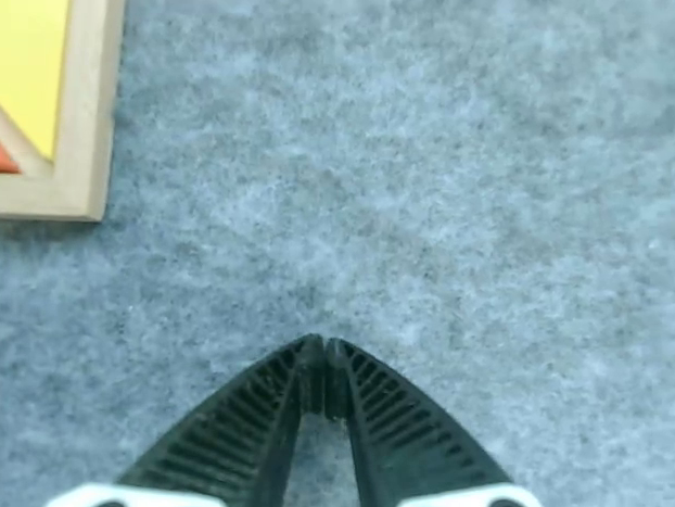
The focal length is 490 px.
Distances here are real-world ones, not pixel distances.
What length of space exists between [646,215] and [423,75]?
0.066 metres

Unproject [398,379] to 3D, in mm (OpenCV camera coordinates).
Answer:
(13, 26, 102)

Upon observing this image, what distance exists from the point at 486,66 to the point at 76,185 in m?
0.106

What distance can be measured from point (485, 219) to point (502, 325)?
0.087 ft

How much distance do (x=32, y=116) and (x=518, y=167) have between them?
11.9 centimetres

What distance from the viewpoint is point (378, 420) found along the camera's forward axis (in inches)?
3.59

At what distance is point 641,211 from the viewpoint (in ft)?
0.397

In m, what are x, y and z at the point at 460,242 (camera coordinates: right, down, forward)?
(0.031, -0.003, 0.122)

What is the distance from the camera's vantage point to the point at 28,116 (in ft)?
0.391

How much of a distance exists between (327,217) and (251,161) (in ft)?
0.079

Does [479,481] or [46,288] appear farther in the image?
[46,288]

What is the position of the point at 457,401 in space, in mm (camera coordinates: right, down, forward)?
(29, 36, 118)

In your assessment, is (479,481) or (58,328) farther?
(58,328)

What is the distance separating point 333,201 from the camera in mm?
124

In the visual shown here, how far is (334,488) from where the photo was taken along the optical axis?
116mm

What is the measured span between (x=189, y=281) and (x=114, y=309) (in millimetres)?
19

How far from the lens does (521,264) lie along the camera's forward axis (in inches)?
4.77

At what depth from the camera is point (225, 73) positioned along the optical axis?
0.128m

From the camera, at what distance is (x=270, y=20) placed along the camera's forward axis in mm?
130

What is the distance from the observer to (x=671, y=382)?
117mm

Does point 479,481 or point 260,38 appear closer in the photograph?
point 479,481
